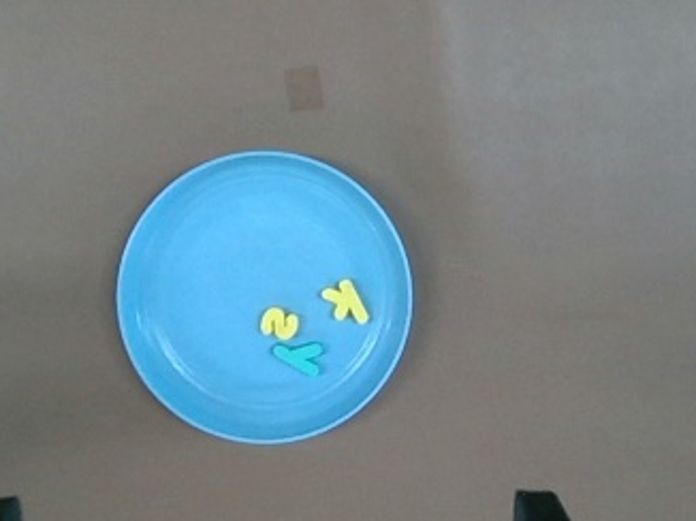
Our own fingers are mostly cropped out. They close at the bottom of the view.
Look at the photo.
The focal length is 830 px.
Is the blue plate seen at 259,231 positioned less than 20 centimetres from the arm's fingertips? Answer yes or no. no
